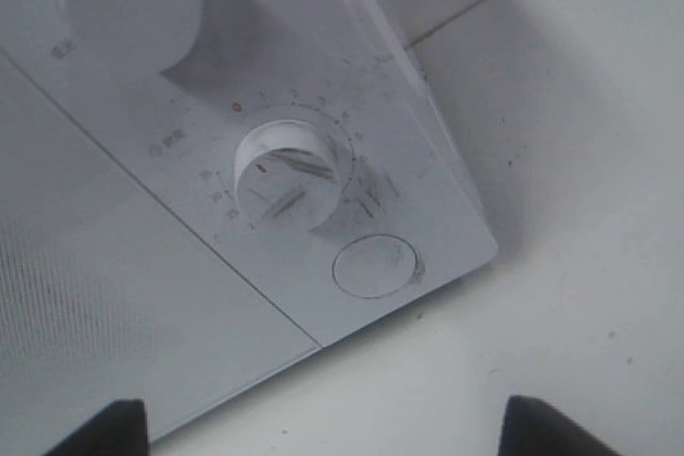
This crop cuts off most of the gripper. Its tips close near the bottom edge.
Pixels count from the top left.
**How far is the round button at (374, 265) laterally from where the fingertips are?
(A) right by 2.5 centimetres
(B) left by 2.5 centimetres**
A

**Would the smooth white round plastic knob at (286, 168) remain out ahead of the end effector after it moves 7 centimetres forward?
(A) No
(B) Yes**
B

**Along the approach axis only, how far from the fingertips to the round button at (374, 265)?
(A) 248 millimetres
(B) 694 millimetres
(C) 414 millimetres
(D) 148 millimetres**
D

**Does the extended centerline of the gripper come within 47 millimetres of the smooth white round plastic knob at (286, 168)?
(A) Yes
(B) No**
A

